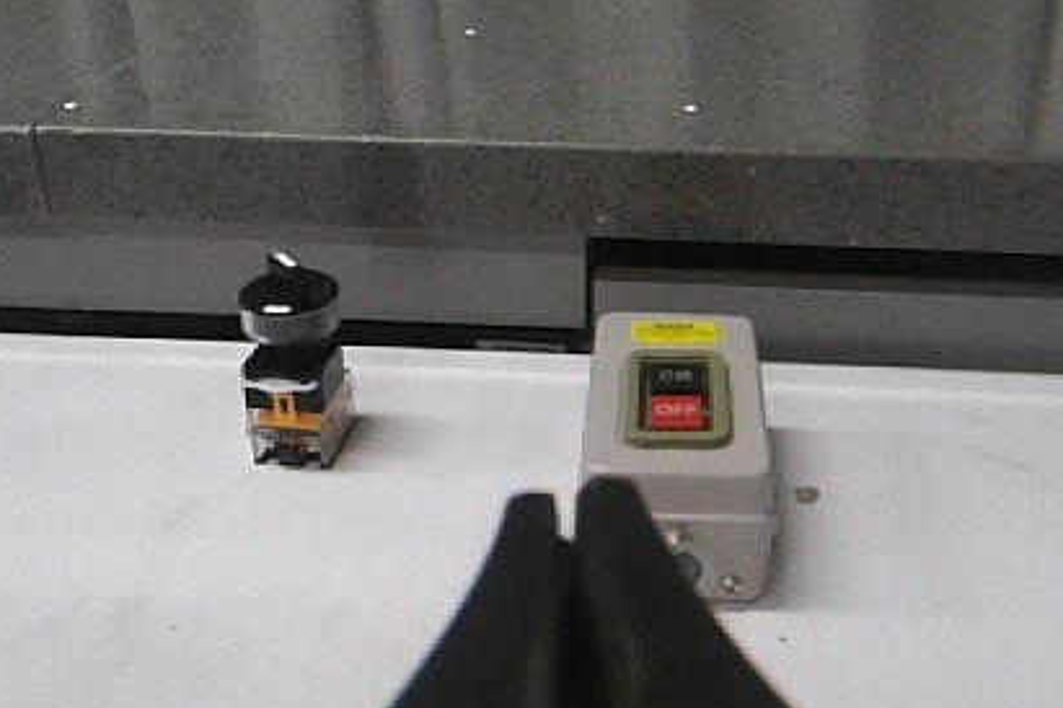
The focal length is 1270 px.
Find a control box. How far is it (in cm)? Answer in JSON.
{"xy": [678, 461], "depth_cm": 37.7}
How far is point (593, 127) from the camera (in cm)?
51.1
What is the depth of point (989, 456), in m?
0.465
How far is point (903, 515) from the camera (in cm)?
43.3
